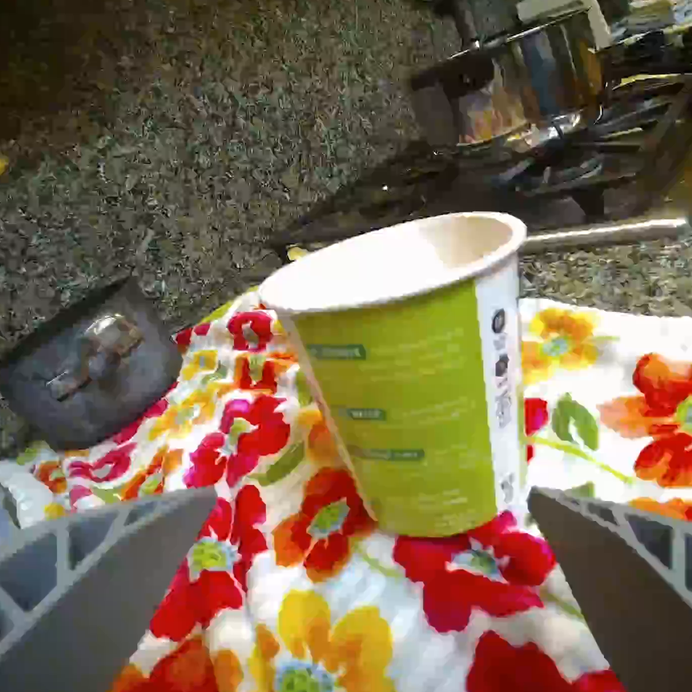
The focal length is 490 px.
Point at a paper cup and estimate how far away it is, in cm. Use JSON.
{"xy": [413, 375], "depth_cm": 13.4}
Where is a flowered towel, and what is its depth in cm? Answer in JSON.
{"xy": [354, 662], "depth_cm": 15.0}
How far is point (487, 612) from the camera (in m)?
0.141
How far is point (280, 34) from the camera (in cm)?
70.8
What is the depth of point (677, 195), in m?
0.314
